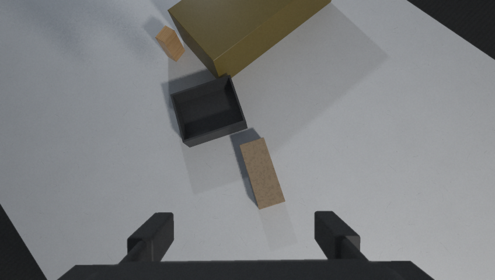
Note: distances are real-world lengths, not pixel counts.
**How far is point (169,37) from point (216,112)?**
142 millimetres.

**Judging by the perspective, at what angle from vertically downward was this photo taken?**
15 degrees.

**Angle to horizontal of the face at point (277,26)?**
90 degrees.

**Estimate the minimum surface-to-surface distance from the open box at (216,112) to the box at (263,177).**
29 millimetres.

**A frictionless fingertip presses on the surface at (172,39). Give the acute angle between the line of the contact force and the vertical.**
90 degrees.

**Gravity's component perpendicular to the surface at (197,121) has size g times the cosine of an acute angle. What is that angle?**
0 degrees.

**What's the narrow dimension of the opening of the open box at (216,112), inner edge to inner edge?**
78 millimetres.

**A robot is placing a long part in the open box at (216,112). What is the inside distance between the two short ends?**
95 millimetres.

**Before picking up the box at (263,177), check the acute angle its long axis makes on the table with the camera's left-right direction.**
73 degrees.

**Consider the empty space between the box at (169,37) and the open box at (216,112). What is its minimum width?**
79 millimetres.

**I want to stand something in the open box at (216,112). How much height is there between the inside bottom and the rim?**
33 millimetres.

